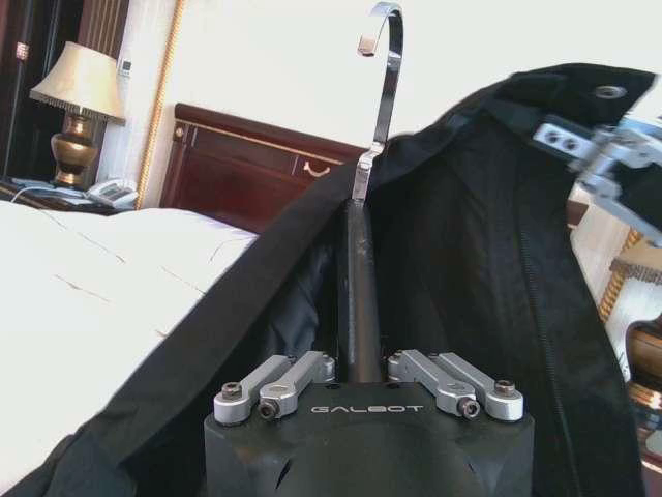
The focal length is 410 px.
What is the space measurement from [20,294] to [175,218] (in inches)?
38.74

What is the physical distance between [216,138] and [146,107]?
0.581 metres

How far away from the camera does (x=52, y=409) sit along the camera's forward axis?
22.16 inches

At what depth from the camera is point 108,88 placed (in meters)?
2.109

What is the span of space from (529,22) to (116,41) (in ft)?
7.202

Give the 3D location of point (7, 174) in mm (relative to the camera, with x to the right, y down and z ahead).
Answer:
(-2425, -592, 3004)

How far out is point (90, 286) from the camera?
978 millimetres

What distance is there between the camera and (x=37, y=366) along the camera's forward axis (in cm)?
64.3

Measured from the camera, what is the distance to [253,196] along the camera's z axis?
6.590ft

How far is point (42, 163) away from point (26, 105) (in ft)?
1.376

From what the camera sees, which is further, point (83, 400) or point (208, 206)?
point (208, 206)

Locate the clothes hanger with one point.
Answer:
[360,299]

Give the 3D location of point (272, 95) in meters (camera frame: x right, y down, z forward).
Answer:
(-0.298, -0.777, 1.997)

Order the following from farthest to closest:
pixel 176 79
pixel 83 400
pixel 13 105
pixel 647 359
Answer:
1. pixel 13 105
2. pixel 176 79
3. pixel 647 359
4. pixel 83 400

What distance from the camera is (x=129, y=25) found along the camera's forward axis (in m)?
2.318

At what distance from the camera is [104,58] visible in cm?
207.6

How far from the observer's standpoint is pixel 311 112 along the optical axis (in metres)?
1.925

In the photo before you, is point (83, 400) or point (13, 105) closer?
point (83, 400)
